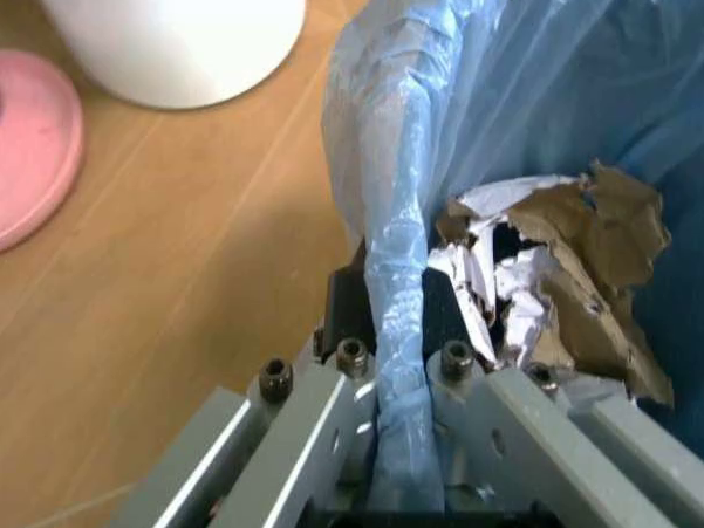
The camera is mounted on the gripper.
the point at (487, 175) depth:
21 centimeters
the point at (542, 38) depth value:
17 centimeters
distance camera to the point at (125, 232):
43 centimeters
est. distance the point at (125, 232) to the point at (118, 467):
19 centimeters
lens-to-point at (134, 367) distance:
38 centimeters
